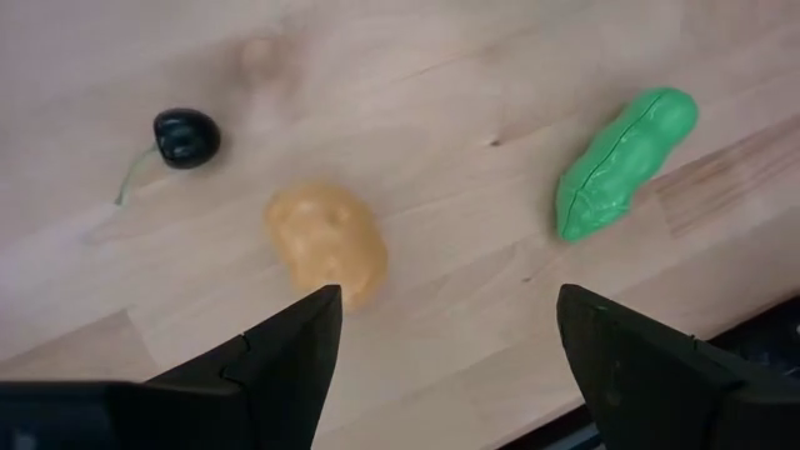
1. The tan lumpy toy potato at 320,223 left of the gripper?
Yep.
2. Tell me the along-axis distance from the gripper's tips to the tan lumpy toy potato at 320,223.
Around 4.3 cm.
